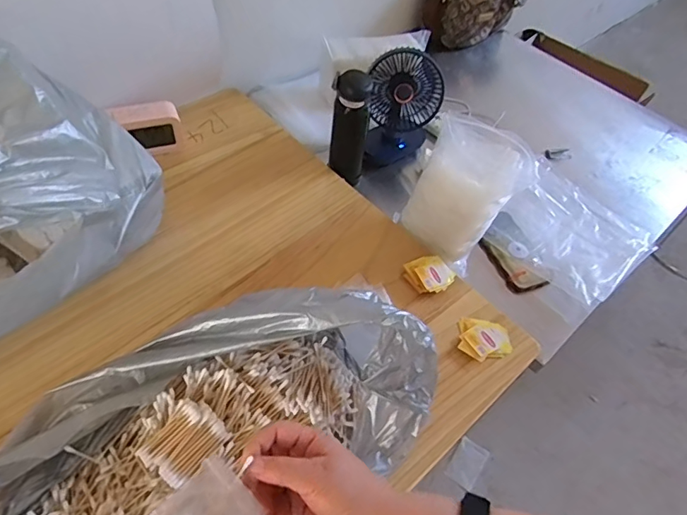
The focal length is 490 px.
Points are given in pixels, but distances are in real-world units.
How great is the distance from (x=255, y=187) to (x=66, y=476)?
507 mm

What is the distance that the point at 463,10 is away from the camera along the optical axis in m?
1.271

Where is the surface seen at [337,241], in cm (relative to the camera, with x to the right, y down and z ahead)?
(-1.0, -2.6, 81.3)

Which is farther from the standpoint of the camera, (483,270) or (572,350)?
(572,350)

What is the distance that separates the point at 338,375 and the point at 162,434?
20.9 centimetres

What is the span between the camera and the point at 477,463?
1132 mm

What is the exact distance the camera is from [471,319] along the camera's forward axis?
0.739 metres

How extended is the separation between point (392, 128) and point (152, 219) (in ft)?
1.751

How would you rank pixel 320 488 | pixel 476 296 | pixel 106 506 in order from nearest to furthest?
pixel 320 488 → pixel 106 506 → pixel 476 296

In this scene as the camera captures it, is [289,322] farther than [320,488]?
Yes

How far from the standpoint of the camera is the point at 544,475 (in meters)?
1.130

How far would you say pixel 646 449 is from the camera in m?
1.205

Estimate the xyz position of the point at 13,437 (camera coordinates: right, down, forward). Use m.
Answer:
(-0.365, 0.198, 0.550)

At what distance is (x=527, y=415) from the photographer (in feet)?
4.016

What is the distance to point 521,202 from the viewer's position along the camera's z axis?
96.6 centimetres

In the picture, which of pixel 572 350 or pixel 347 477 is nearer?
pixel 347 477

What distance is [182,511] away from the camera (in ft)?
1.611

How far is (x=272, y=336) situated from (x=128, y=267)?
1.088 feet

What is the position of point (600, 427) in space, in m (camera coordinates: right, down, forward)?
(0.644, 0.427, 1.234)

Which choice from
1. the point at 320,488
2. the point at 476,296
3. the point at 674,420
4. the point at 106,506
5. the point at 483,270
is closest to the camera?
the point at 320,488

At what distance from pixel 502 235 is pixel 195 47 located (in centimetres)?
66.5

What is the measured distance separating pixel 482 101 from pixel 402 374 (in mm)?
1177

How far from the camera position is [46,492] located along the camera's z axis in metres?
0.532
